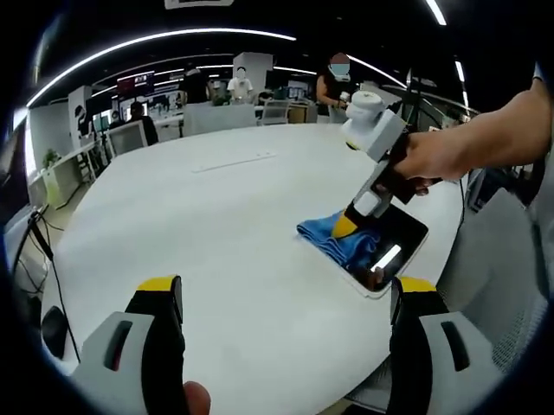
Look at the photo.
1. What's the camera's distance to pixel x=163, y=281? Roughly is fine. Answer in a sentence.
The range from the camera to pixel x=163, y=281 is 8 cm.
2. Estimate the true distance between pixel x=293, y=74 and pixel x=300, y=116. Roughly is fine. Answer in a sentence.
The vector from pixel x=293, y=74 to pixel x=300, y=116 has a length of 181 cm.
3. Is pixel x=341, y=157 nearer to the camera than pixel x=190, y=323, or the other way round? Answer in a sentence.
Of pixel x=190, y=323 and pixel x=341, y=157, the one in front from the camera's view is pixel x=190, y=323.
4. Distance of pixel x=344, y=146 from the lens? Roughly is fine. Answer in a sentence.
The camera depth at pixel x=344, y=146 is 81 cm.
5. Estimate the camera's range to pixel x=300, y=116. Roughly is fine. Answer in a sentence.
The distance from the camera to pixel x=300, y=116 is 377 cm.
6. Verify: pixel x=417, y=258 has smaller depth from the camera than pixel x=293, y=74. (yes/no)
Yes
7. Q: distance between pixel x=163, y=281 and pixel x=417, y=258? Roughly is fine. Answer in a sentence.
Pixel x=417, y=258 lies at a distance from pixel x=163, y=281 of about 35 cm.
